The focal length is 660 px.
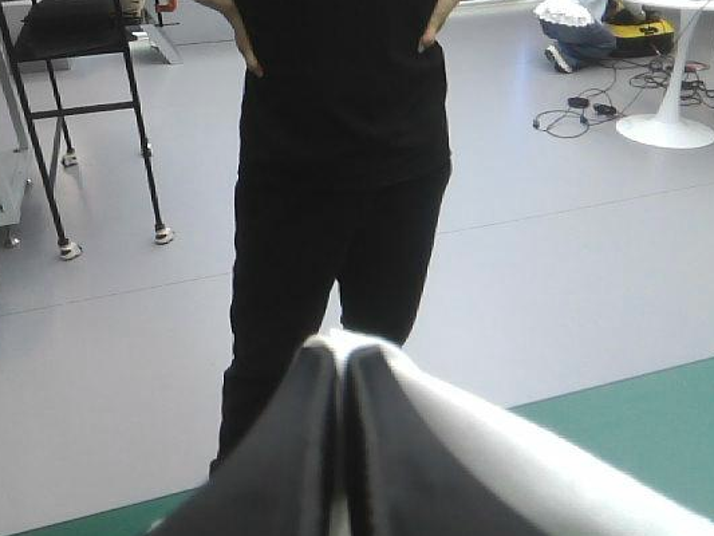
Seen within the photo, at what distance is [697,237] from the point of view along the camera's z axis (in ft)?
8.661

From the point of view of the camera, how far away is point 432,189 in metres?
1.063

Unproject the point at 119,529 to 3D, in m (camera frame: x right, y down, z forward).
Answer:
(-0.214, 0.236, 0.617)

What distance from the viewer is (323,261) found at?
3.491 feet

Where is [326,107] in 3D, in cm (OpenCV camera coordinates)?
(-4.3, -22.3, 90.5)

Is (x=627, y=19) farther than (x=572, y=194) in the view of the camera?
Yes

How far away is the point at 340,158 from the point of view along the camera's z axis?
952 millimetres

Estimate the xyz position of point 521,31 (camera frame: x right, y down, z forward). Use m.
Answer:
(1.347, -1.938, 5.354)

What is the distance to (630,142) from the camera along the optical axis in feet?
11.190

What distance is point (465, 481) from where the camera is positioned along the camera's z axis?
0.078m

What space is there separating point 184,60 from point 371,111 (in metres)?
4.750

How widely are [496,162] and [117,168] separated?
2005mm

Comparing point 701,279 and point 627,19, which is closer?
point 701,279

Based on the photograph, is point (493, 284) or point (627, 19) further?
point (627, 19)

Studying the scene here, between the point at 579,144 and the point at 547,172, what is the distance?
0.389 metres

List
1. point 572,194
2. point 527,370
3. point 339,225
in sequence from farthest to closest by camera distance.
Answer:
point 572,194, point 527,370, point 339,225

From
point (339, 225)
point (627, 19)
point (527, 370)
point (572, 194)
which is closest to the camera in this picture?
point (339, 225)

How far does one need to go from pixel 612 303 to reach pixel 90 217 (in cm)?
227.7

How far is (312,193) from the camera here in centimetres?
97.5

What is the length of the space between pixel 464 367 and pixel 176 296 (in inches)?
44.63

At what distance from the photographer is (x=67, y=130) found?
3776mm

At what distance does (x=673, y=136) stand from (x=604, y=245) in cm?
118.4

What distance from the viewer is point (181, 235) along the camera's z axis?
2.921 metres
